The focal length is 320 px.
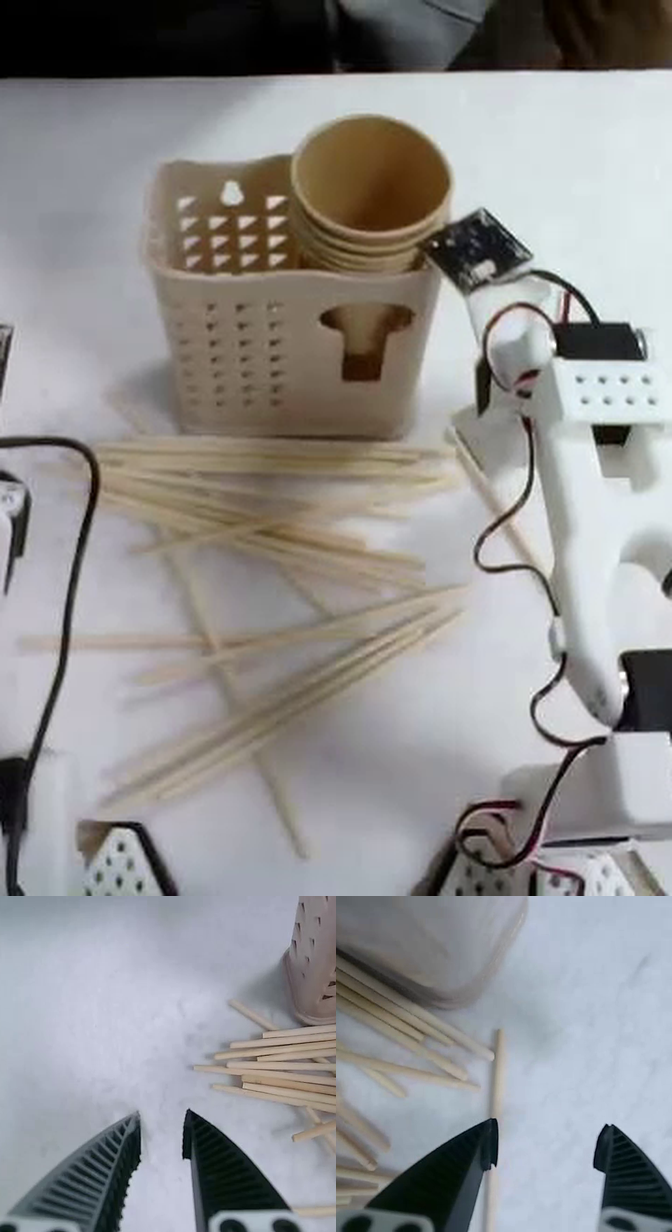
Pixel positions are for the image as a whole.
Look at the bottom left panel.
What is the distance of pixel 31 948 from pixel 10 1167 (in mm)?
210

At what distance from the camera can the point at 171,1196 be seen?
223 mm

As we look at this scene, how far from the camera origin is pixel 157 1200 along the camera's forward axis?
22.4 cm

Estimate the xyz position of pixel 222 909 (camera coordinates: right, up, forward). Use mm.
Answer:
(47, 135, 279)

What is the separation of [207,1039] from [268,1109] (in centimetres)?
6.9

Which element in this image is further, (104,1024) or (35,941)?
(35,941)

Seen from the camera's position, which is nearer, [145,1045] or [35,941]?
[145,1045]

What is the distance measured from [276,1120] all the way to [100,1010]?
169 millimetres

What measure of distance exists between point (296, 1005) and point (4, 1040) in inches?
9.95

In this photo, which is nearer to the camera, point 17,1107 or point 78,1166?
point 78,1166

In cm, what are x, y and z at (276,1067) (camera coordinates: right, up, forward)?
(7.7, -0.2, 22.8)

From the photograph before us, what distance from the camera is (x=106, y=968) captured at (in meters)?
0.288

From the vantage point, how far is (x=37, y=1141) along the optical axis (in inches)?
10.05

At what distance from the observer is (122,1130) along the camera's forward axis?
12.0 centimetres

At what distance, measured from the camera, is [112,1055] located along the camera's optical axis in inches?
10.31

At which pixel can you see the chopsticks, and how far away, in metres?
(306, 1066), 0.224 metres

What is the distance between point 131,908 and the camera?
301 mm

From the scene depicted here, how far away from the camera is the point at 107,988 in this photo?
0.281 metres
